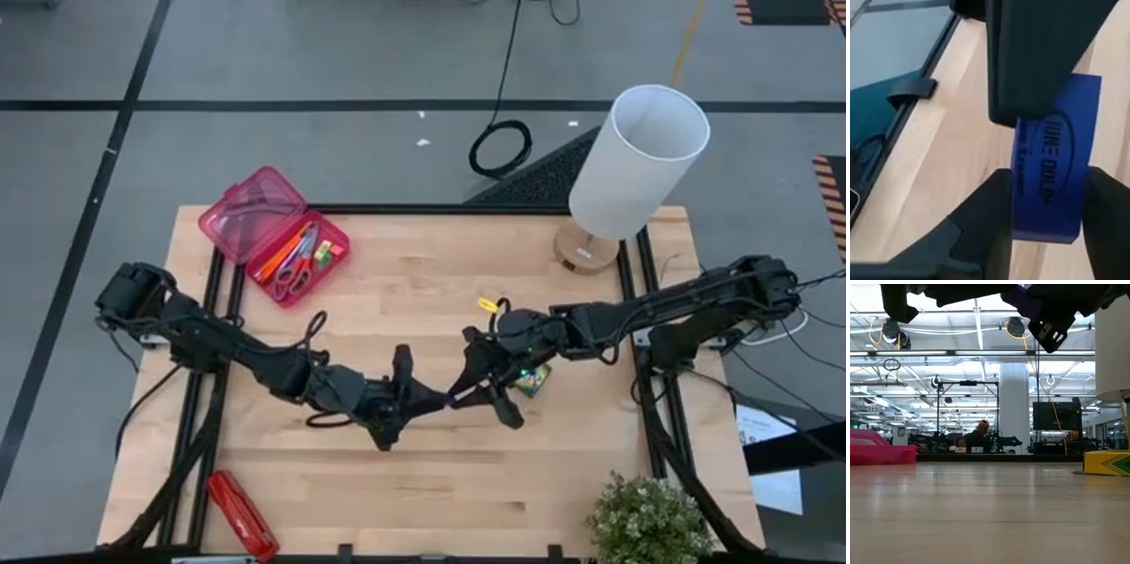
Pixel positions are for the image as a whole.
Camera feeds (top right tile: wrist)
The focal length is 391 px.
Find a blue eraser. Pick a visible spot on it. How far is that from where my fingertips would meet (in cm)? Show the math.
Where the fingertips would meet: at (1044, 182), depth ≈ 10.9 cm
Blue eraser: at (1050, 158), depth ≈ 9.9 cm
Forward = object depth - fingertip depth = 9.9 - 10.9 = -1.0 cm
Right of the fingertips ≈ 0.0 cm
Down from the fingertips ≈ -0.8 cm
Total distance = √(forward² + right² + down²) = √((-1.0)² + 0.0² + (-0.8)²) = 1.3 cm
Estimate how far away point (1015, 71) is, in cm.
9.6
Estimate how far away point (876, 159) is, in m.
0.396
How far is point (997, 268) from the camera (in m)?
0.074
